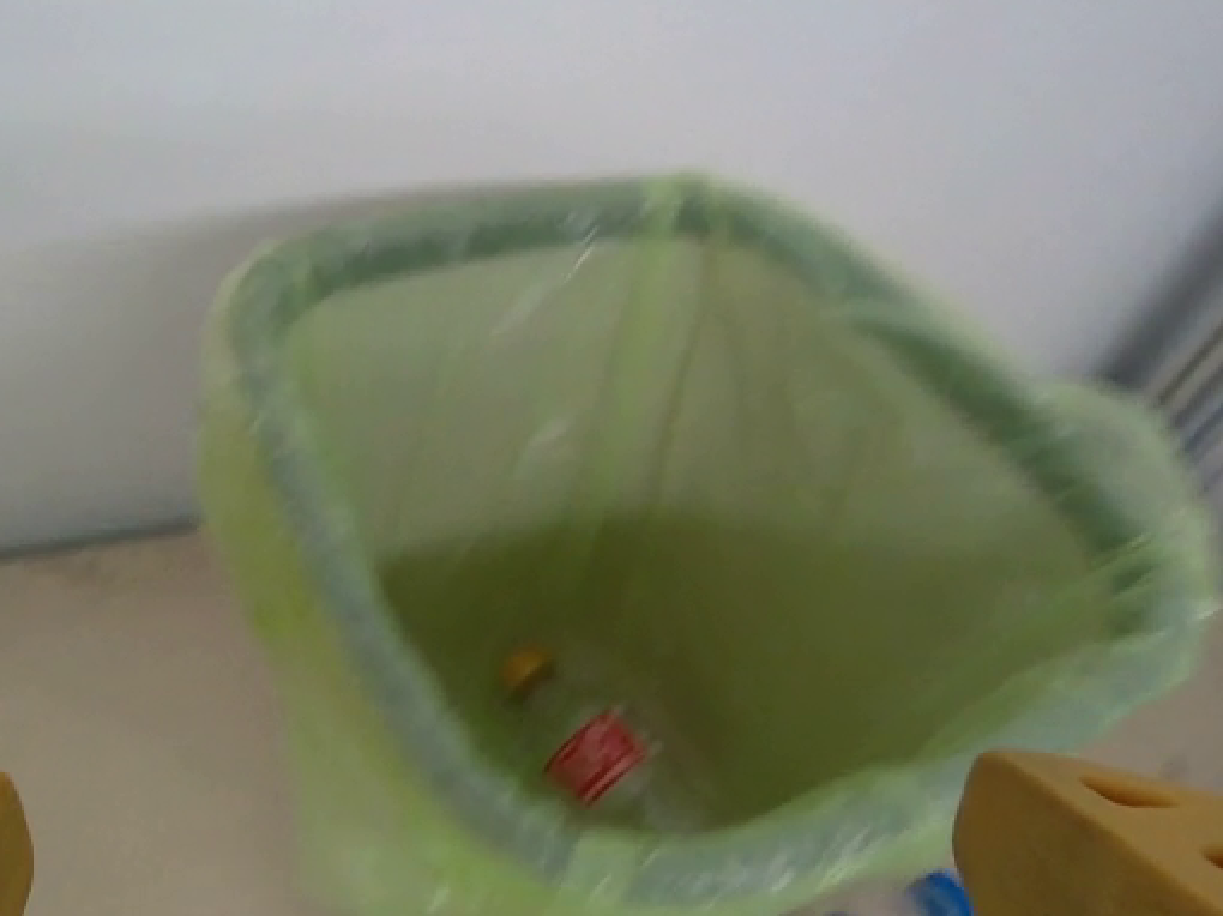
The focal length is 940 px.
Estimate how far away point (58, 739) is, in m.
0.500
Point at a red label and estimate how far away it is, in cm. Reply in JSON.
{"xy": [598, 754], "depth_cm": 47.7}
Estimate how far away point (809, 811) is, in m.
0.203
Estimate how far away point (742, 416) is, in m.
0.416
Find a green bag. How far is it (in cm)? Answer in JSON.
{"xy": [631, 418], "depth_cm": 45.0}
